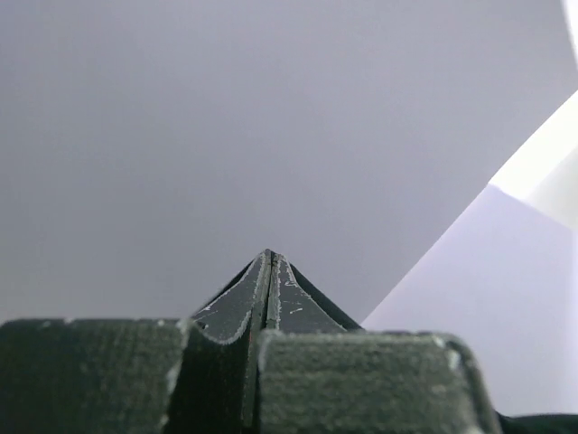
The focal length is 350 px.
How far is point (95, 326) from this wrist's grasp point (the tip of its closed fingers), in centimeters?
11.6

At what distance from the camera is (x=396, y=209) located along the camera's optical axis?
88.8cm

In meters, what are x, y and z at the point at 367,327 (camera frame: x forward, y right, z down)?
(1.067, 0.240, 0.328)

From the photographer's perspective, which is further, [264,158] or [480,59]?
[480,59]

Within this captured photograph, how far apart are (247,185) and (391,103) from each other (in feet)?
1.107

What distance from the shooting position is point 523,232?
2.851 ft

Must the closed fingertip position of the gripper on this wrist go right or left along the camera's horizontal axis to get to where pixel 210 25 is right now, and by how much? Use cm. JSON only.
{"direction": "left", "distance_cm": 10.6}

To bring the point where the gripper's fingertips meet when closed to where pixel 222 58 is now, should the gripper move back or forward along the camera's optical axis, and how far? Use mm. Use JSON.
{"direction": "forward", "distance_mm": 394}

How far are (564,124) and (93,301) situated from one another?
3.986ft

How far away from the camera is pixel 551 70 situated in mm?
865

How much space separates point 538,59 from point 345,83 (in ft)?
1.746

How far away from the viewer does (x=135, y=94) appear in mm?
521

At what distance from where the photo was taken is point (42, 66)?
1.511 feet

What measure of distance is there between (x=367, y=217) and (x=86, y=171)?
600mm

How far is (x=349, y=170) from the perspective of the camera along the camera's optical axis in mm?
762

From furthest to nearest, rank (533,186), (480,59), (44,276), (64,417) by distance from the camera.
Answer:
(533,186) > (480,59) > (44,276) > (64,417)

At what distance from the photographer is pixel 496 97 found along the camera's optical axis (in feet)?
2.735

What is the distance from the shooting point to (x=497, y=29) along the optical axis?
2.394 ft

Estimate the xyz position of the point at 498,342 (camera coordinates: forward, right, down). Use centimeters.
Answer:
(81.3, 49.1, 28.5)

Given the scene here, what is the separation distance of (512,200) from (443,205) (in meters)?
0.170

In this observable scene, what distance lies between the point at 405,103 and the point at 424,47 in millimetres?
109

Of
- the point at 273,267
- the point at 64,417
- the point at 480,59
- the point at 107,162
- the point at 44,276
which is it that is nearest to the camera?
the point at 64,417

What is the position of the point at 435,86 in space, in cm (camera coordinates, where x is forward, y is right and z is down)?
(74.2, 31.3, -28.1)

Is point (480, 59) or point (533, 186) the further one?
point (533, 186)

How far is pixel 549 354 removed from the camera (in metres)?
0.742

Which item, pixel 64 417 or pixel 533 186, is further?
pixel 533 186

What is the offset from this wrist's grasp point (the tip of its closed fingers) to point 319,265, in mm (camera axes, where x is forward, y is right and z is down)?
(729, 84, 96)
